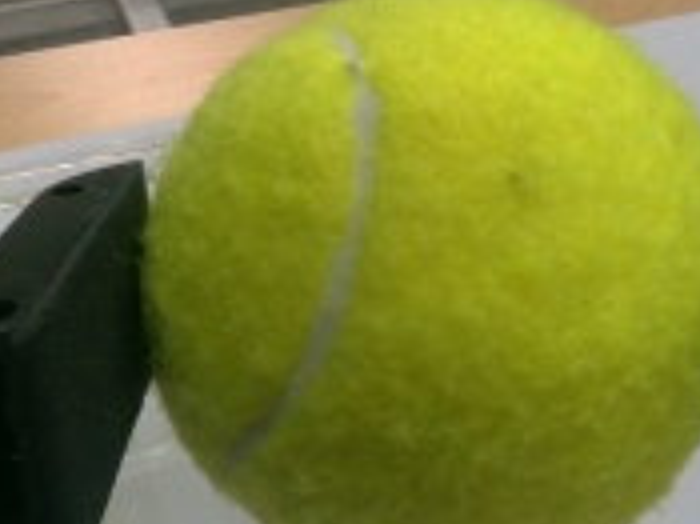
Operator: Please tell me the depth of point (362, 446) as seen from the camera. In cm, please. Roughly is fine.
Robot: About 7 cm
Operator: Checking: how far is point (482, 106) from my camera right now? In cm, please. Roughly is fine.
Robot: About 7 cm
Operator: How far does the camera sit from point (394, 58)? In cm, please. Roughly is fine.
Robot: About 7 cm
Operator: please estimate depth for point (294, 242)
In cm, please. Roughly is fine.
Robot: About 7 cm
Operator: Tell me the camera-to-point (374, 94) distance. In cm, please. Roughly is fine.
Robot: About 7 cm
